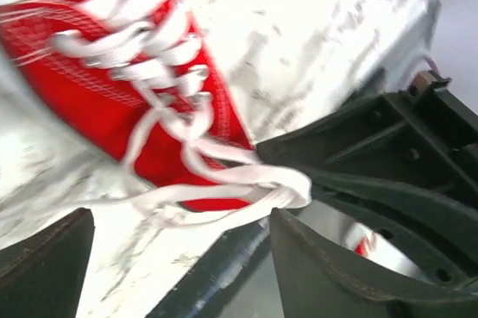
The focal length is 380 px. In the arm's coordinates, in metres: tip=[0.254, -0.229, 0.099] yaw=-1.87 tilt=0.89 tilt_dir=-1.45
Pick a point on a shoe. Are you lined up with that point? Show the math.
Shoe: at (105, 86)
Spot straight below the gripper: (60, 146)
Gap right in the image: about 0.012 m
Gap up in the image: about 0.037 m
Image right, in the arm's axes = (cos(yaw), sin(yaw)) = (cos(-1.87), sin(-1.87)) = (-0.295, -0.956)
Image up, in the arm's axes = (-sin(yaw), cos(yaw)) = (0.956, -0.295)
Move = gap right * image right + gap up * image up = 0.012 * (-0.295, -0.956) + 0.037 * (0.956, -0.295) = (0.032, -0.022) m
Target = tip + move = (0.254, -0.229) + (0.032, -0.022) = (0.286, -0.251) m
Length of the move = sqrt(0.032^2 + (-0.022)^2) = 0.039 m
Lined up (within 0.02 m)? 0.039 >= 0.02, so no
